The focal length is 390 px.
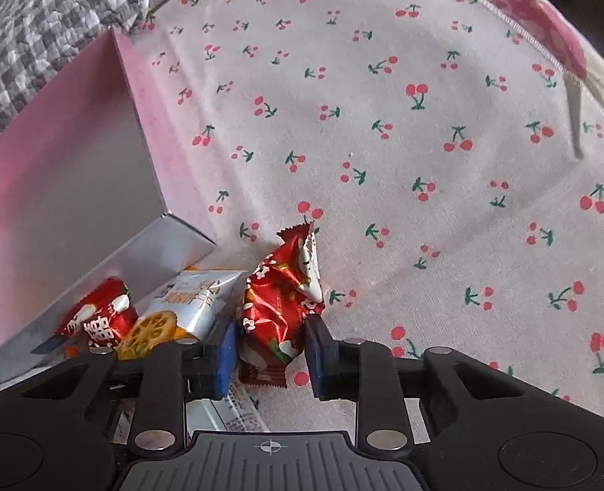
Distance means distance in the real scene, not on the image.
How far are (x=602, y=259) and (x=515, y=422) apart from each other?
0.126 m

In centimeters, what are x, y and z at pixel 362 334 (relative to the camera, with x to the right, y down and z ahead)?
(2.6, 3.8, 16.7)

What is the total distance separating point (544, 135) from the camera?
0.532 feet

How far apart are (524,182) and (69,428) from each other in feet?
0.614

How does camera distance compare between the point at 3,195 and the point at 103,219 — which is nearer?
the point at 103,219

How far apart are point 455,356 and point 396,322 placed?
0.250ft

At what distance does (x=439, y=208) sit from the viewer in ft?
0.563

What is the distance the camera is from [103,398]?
7.1cm

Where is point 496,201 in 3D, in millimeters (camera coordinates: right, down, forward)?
(88, -19, 163)

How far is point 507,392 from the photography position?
0.235 feet

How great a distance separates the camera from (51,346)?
20.2 cm

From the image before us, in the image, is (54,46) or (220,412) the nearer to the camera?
(220,412)

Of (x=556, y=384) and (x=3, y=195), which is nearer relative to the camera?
(x=556, y=384)

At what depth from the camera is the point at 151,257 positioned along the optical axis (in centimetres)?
18.1

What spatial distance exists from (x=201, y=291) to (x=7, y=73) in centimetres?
32.6

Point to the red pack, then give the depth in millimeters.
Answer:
(102, 324), 173 millimeters

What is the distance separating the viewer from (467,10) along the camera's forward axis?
0.198 metres

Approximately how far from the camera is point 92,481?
0.143 ft
